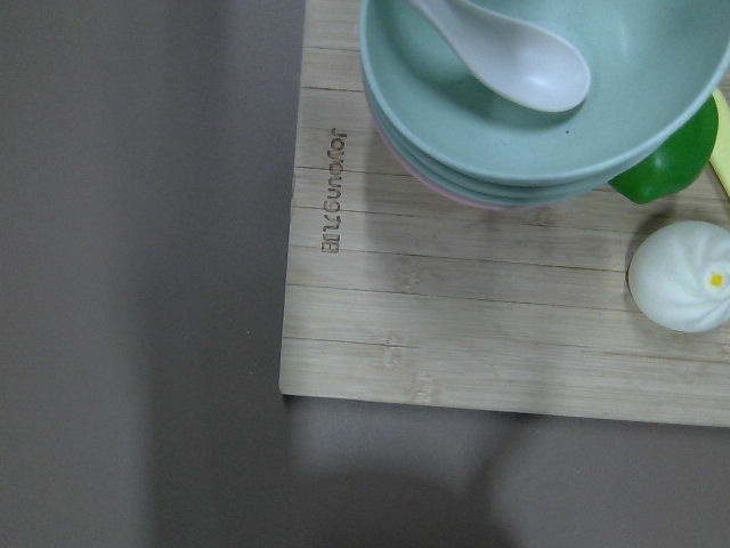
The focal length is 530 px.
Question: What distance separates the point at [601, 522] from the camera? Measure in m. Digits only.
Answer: 0.319

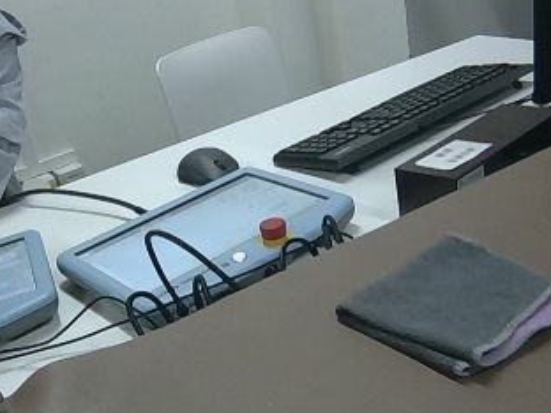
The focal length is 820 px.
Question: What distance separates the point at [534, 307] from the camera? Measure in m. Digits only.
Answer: 0.537

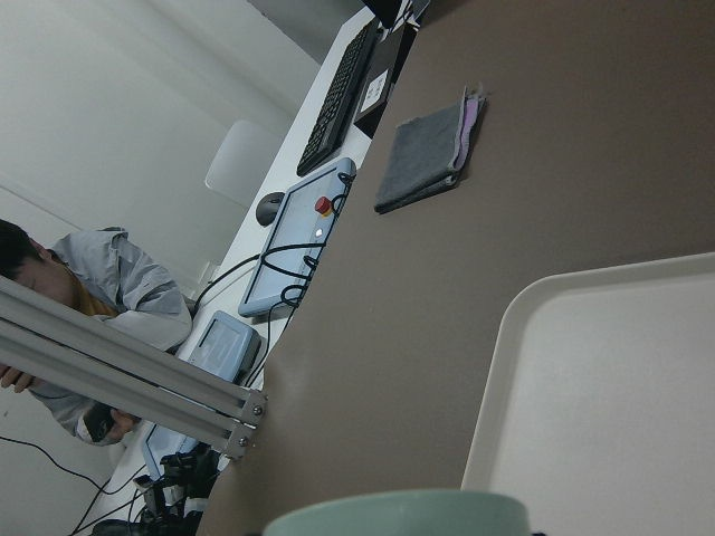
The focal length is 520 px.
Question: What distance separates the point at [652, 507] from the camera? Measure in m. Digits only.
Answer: 0.240

